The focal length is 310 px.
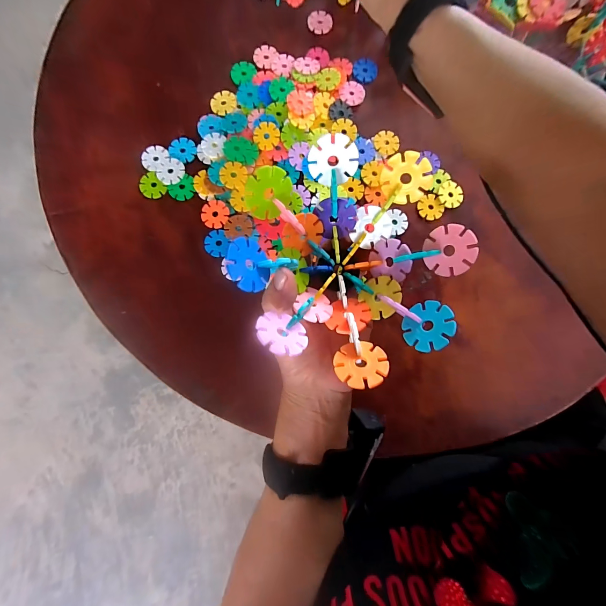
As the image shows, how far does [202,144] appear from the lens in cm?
35.8

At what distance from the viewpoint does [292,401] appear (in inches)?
9.15

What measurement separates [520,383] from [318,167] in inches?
12.92

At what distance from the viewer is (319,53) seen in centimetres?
38.2

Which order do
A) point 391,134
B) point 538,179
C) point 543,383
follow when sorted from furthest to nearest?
point 391,134 > point 543,383 > point 538,179

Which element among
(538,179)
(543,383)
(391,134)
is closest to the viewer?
(538,179)

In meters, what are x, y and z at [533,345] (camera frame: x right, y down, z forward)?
(0.262, 0.048, 0.344)

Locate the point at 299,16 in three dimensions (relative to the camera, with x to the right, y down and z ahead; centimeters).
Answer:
(-0.3, -36.9, 38.7)

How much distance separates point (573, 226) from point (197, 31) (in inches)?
18.36

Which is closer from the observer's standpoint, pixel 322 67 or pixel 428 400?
pixel 428 400

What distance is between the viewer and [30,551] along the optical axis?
2.545ft

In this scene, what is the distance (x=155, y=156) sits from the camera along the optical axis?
0.359 meters

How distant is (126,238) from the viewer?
0.343 meters

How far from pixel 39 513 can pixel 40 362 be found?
0.374 m

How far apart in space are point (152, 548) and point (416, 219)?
970 mm

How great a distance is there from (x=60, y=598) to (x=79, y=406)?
43.9cm

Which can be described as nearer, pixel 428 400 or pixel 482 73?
pixel 482 73

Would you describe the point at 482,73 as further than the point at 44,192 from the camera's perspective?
No

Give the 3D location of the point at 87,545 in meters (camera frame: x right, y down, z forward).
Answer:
(-0.533, 0.602, 0.784)

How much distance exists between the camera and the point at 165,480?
814 mm

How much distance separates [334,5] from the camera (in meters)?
0.390

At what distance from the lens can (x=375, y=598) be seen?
190 mm

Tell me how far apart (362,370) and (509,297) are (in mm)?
274
